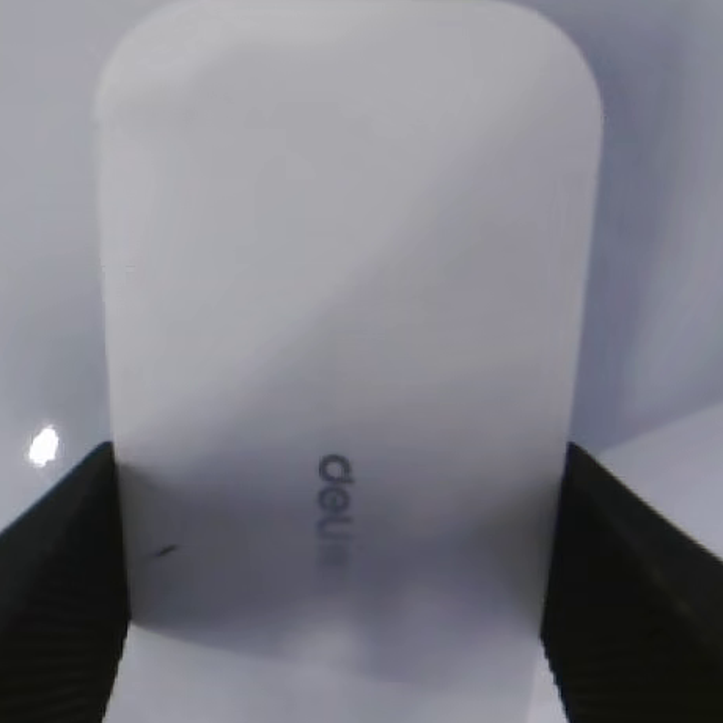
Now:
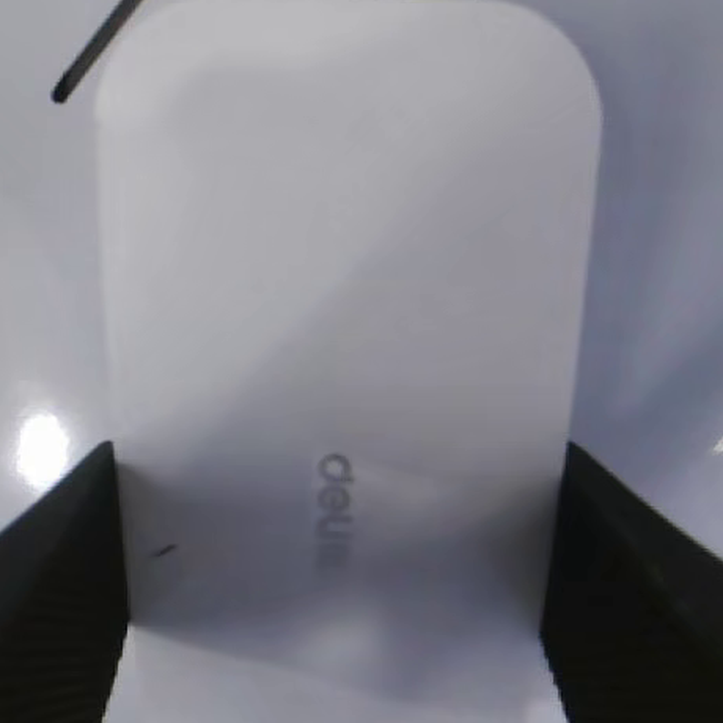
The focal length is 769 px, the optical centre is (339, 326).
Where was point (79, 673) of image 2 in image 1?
on the gripper
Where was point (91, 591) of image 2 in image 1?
on the gripper
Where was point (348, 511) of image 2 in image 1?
moved
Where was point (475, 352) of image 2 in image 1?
[178, 370]
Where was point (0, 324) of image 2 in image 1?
out of view
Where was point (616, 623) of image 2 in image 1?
on the gripper
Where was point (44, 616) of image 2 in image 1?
on the gripper
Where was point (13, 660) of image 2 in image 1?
on the gripper
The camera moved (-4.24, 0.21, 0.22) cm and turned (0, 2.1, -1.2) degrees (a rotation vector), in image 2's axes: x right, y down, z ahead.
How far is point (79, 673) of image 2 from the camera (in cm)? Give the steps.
Same point in image 1: it moves with the camera, so can't triangulate
Estimated depth ≈ 9.2 cm
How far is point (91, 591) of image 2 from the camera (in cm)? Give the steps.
Same point in image 1: it moves with the camera, so can't triangulate
Estimated depth ≈ 9.5 cm
